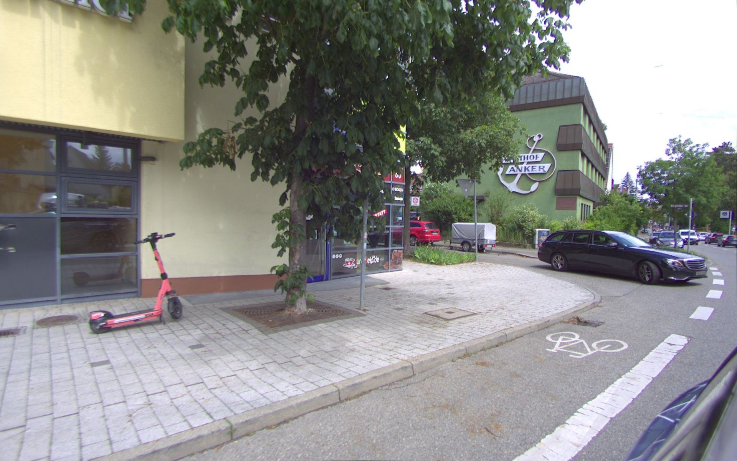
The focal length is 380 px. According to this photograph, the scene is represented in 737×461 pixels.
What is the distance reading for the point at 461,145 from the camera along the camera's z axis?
45.2 ft

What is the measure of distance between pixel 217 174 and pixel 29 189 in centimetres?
331

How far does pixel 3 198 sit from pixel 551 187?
26863 millimetres

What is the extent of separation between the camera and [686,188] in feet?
72.6

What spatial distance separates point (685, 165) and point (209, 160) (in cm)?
2674

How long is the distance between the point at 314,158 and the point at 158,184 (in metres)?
3.19

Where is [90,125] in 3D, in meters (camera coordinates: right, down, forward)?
(-4.06, -1.43, 5.66)

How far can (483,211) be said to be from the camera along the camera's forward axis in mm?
28346

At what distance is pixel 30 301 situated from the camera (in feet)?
19.5

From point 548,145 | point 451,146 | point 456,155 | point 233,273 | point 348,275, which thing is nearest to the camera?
point 233,273

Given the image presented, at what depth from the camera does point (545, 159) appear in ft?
84.7

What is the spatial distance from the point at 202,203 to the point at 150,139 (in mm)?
1409

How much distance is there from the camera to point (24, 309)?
18.8 feet

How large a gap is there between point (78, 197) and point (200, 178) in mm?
3642

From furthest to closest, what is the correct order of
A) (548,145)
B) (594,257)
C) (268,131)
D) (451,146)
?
(548,145) > (451,146) > (594,257) > (268,131)

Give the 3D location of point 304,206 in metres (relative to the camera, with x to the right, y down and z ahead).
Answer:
(-0.89, -0.29, 5.76)

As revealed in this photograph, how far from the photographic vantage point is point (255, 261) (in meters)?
8.27

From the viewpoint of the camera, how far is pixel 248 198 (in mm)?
8138

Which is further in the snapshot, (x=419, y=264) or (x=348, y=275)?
(x=419, y=264)

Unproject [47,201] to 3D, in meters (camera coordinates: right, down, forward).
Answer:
(-7.05, -0.53, 8.48)

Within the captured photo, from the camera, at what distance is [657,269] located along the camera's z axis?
10664 millimetres

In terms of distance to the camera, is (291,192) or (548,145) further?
(548,145)

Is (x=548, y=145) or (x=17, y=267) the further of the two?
(x=548, y=145)
